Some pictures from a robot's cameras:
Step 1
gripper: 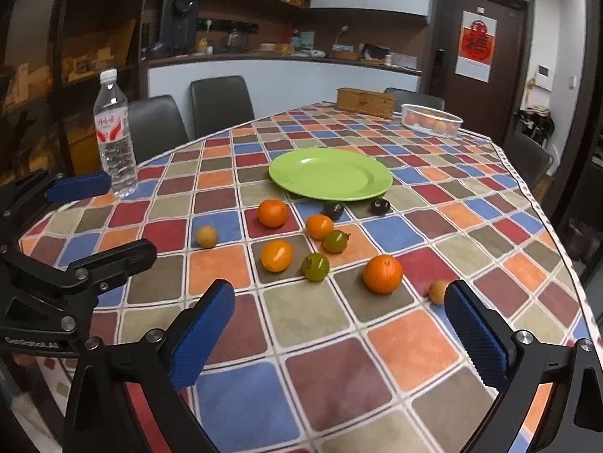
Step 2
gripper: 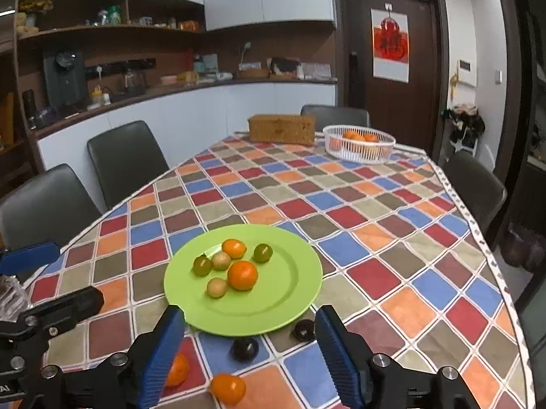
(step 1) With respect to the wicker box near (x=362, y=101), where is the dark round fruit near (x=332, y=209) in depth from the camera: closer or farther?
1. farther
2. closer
2. closer
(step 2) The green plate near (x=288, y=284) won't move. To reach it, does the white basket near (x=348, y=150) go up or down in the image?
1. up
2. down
2. down
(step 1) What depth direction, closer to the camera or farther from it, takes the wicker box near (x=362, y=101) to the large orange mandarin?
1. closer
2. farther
1. closer
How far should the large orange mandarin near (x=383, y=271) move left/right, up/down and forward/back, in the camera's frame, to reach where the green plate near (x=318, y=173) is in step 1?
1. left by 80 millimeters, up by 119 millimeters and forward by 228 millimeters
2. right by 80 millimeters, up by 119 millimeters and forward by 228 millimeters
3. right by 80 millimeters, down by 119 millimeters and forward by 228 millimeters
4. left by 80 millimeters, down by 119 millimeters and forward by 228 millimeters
1. left by 80 millimeters, up by 119 millimeters and forward by 228 millimeters
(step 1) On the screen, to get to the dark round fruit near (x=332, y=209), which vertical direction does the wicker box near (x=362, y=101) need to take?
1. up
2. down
2. down
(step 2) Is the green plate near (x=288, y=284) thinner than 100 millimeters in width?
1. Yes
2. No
2. No
